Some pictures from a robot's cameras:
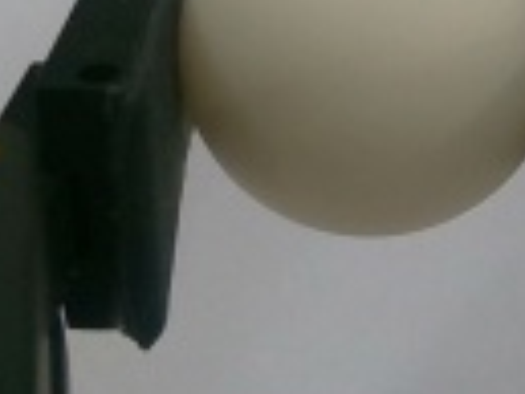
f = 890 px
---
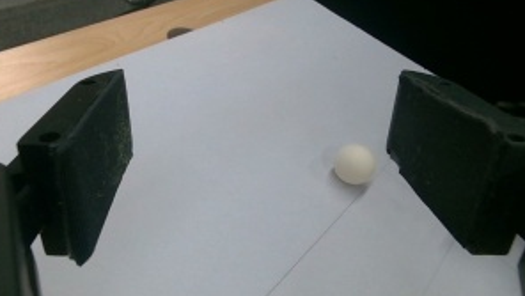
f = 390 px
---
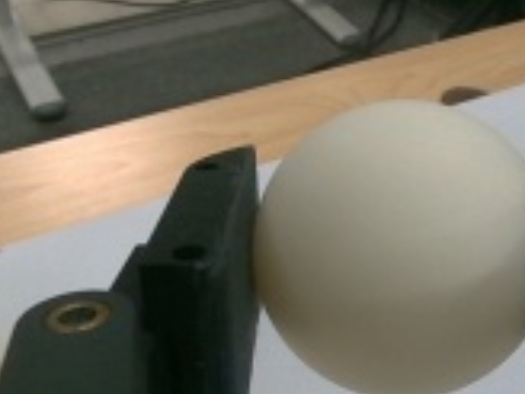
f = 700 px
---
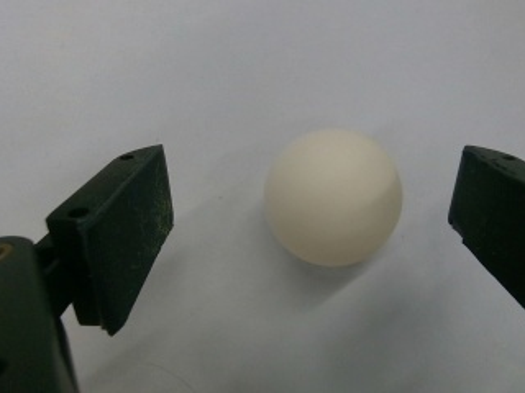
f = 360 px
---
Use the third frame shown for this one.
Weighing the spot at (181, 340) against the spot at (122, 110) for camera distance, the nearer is the spot at (181, 340).
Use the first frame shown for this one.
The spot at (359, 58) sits 3.6 in from the camera.
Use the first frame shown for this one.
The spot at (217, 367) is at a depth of 8.7 in.
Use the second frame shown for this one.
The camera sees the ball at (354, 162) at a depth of 15.4 in.
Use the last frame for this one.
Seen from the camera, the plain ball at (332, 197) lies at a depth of 3.4 in.
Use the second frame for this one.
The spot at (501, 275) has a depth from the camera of 14.8 in.
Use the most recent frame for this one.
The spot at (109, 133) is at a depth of 5.2 in.
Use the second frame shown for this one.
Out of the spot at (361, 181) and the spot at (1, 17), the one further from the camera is the spot at (1, 17).
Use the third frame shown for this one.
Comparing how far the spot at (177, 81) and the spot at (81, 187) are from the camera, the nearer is the spot at (81, 187).
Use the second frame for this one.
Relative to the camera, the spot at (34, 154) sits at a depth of 2.8 in.
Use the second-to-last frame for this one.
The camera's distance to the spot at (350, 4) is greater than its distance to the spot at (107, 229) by 68.2 in.
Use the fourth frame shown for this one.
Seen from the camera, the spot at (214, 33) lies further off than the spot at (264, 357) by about 1.6 in.
